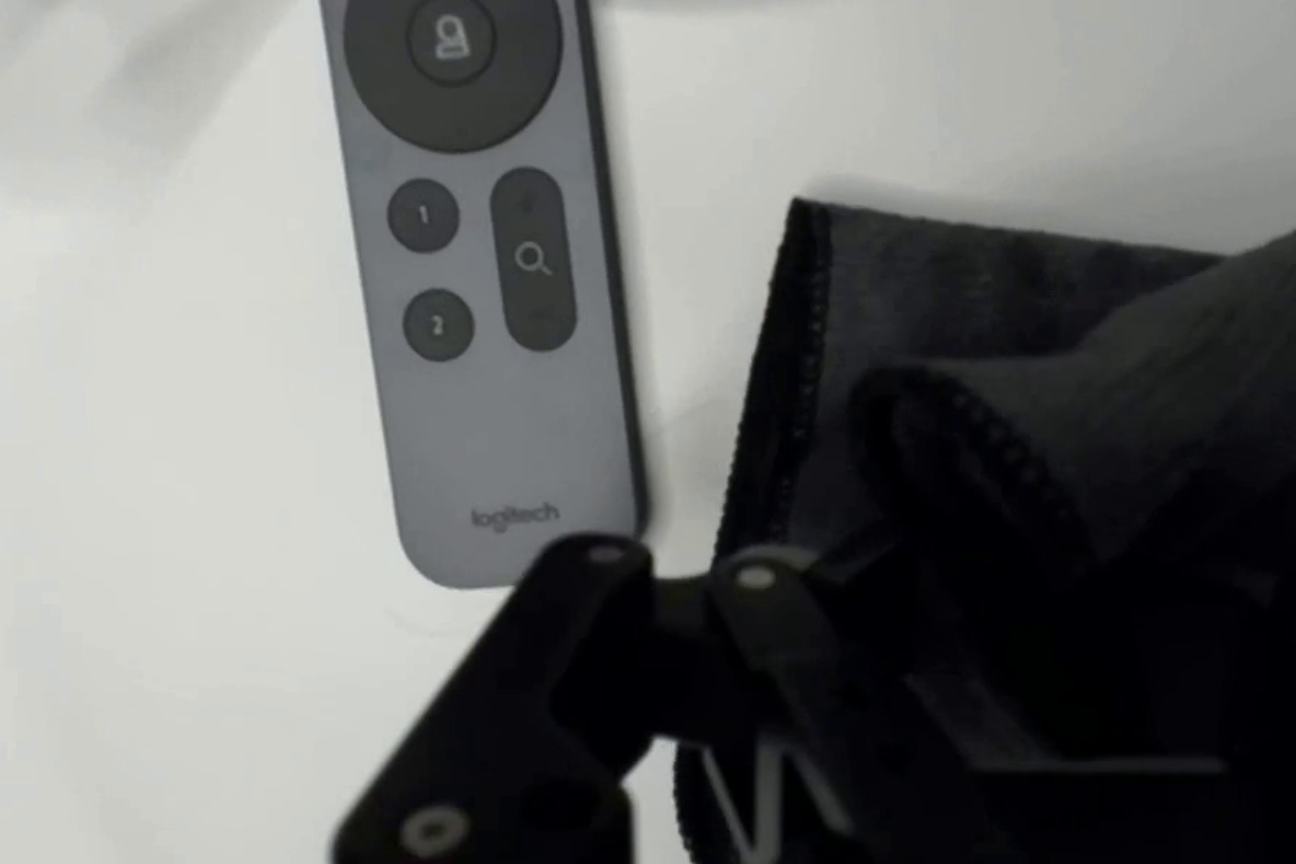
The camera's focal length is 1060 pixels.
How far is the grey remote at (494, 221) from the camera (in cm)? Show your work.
Physical size ≈ 4.8 cm
Edges: (357, 241), (611, 204)
Apparent size = sqrt((611 - 357)^2 + (241 - 204)^2) = 257 px
Distance from the camera = focal length * physical size / apparent size = 1060 * 4.8 / 257 = 19.8 cm
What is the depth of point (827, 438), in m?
0.169
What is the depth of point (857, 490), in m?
0.170
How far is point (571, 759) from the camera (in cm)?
9.4
